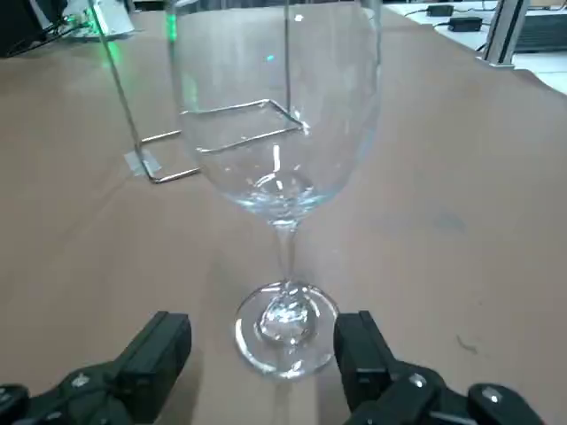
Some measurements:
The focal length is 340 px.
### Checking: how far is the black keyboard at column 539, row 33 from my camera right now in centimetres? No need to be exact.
80

